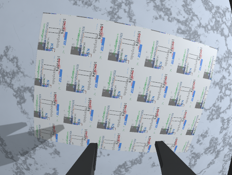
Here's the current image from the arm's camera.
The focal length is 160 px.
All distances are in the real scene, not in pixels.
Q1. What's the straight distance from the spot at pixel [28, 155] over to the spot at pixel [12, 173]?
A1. 8.7 cm

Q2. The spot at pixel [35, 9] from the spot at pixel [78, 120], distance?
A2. 18.7 cm

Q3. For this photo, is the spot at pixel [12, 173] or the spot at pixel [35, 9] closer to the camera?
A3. the spot at pixel [35, 9]

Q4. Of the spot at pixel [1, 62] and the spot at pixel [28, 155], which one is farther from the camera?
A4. the spot at pixel [28, 155]

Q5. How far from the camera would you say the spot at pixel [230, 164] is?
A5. 136.4 cm

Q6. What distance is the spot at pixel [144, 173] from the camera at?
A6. 29.7 cm

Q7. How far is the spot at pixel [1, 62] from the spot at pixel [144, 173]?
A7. 33.8 cm

